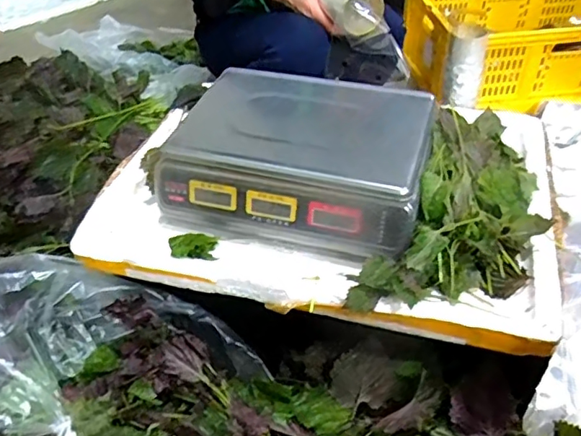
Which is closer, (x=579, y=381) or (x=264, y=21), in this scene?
(x=579, y=381)

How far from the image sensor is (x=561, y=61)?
1363mm

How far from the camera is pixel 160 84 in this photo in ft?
4.742

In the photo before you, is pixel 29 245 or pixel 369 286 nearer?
pixel 369 286

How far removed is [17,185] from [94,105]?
13.49 inches

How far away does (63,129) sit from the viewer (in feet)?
3.541

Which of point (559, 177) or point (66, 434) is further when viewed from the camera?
point (559, 177)

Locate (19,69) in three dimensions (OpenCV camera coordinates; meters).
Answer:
(-0.605, -0.331, 1.219)

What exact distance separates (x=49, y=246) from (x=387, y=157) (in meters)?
0.611

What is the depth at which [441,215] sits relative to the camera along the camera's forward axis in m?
0.632

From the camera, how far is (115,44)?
1.741 metres

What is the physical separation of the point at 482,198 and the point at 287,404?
1.180 ft

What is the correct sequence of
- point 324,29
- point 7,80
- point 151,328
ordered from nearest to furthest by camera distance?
point 151,328 < point 324,29 < point 7,80

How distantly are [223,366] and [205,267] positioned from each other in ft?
0.608

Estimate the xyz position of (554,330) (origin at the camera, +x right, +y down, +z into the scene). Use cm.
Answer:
(27.6, 11.8, 56.9)

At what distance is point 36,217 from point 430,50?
105.2 cm

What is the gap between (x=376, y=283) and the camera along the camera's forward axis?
58.8 centimetres

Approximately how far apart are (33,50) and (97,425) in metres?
1.400

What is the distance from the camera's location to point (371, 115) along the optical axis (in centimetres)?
72.6

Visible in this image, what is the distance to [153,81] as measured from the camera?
145.0 cm

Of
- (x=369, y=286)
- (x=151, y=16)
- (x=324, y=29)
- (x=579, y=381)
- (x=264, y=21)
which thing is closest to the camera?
(x=369, y=286)

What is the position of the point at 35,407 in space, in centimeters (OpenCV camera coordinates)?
(-29.8, 22.2, 63.8)

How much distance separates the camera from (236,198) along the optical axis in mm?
679
